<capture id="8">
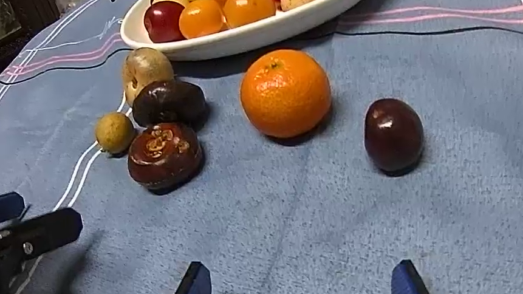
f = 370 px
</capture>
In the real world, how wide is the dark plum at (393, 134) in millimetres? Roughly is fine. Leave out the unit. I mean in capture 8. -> 26
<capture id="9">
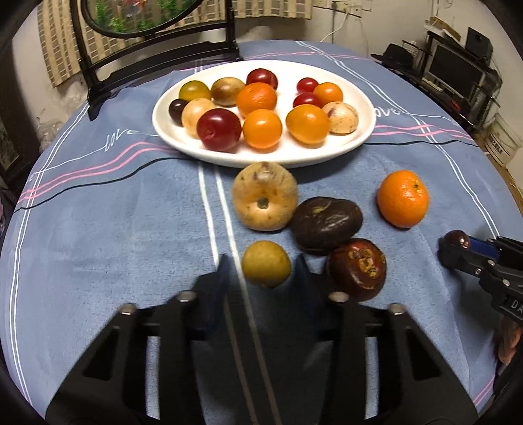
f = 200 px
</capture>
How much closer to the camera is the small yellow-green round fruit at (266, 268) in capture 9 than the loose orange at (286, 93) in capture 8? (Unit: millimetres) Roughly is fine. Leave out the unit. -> 65
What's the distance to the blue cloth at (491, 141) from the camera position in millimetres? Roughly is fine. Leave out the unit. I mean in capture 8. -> 158
